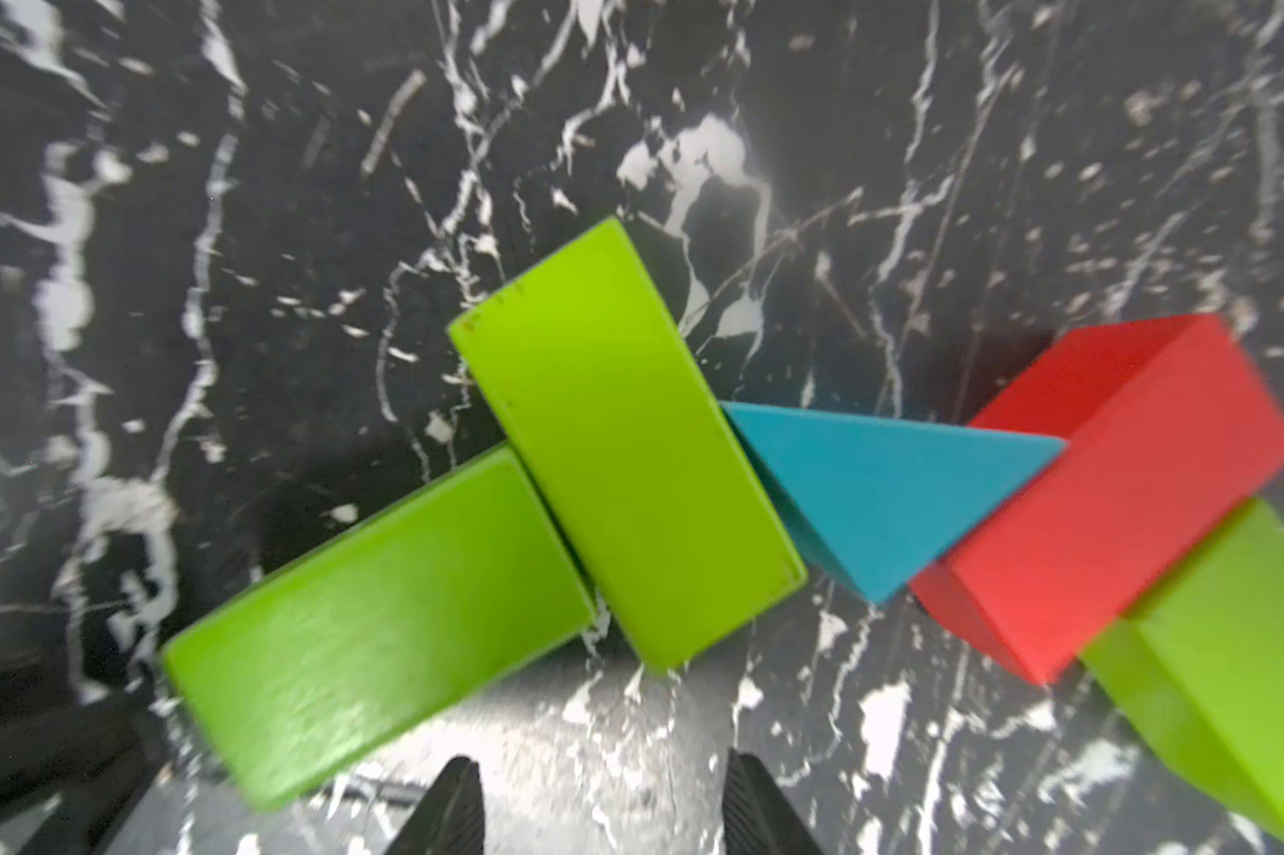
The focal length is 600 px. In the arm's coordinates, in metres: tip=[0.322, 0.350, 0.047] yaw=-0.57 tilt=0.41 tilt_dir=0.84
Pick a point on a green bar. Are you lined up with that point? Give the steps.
Green bar: at (382, 617)
Going straight down, the gripper lands at: (625, 694)
Error right in the picture ≈ -0.041 m
Error up in the picture ≈ 0.026 m
Picture right, in the arm's axes = (cos(yaw), sin(yaw)) = (cos(-0.57), sin(-0.57)) = (0.842, -0.540)
Picture up, in the arm's axes = (-sin(yaw), cos(yaw)) = (0.540, 0.842)
Move = error right × picture right + error up × picture up = -0.041 × (0.842, -0.540) + 0.026 × (0.540, 0.842) = (-0.020, 0.044) m
Goal = tip + move = (0.322, 0.350) + (-0.020, 0.044) = (0.302, 0.394) m
Length of the move = √((-0.020)² + 0.044²) = 0.048 m
Lined up (within 0.02 m)? 0.048 ≥ 0.02, so no
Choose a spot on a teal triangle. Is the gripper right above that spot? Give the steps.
Teal triangle: at (877, 500)
Going straight down, the gripper lands at: (625, 694)
Error right in the picture ≈ 0.038 m
Error up in the picture ≈ 0.043 m
Picture right, in the arm's axes = (cos(yaw), sin(yaw)) = (cos(-0.57), sin(-0.57)) = (0.842, -0.540)
Picture up, in the arm's axes = (-sin(yaw), cos(yaw)) = (0.540, 0.842)
Move = error right × picture right + error up × picture up = 0.038 × (0.842, -0.540) + 0.043 × (0.540, 0.842) = (0.055, 0.016) m
Goal = tip + move = (0.322, 0.350) + (0.055, 0.016) = (0.377, 0.366) m
Length of the move = √(0.055² + 0.016²) = 0.057 m
Lined up (within 0.02 m)? 0.057 ≥ 0.02, so no
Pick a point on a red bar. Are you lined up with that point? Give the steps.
Red bar: at (1107, 500)
Going straight down, the gripper lands at: (625, 694)
Error right in the picture ≈ 0.078 m
Error up in the picture ≈ 0.043 m
Picture right, in the arm's axes = (cos(yaw), sin(yaw)) = (cos(-0.57), sin(-0.57)) = (0.842, -0.540)
Picture up, in the arm's axes = (-sin(yaw), cos(yaw)) = (0.540, 0.842)
Move = error right × picture right + error up × picture up = 0.078 × (0.842, -0.540) + 0.043 × (0.540, 0.842) = (0.089, -0.006) m
Goal = tip + move = (0.322, 0.350) + (0.089, -0.006) = (0.411, 0.344) m
Length of the move = √(0.089² + (-0.006)²) = 0.089 m
Lined up (within 0.02 m)? 0.089 ≥ 0.02, so no
